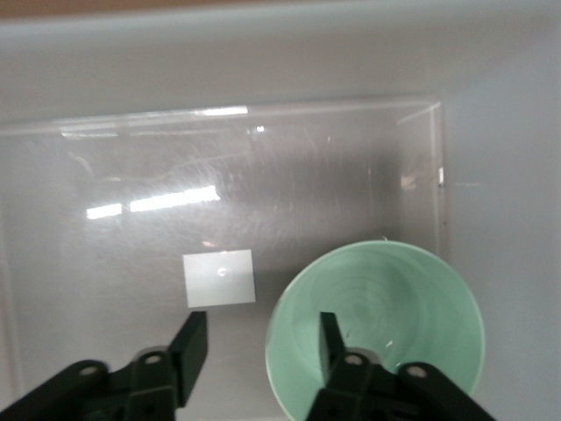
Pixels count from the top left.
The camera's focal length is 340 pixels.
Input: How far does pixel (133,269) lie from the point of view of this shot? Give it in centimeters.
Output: 22.5 centimeters.
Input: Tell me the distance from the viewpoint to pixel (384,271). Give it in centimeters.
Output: 22.9 centimeters.
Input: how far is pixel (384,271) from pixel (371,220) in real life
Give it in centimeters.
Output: 3.6 centimeters.
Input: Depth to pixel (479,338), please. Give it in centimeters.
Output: 18.3 centimeters.
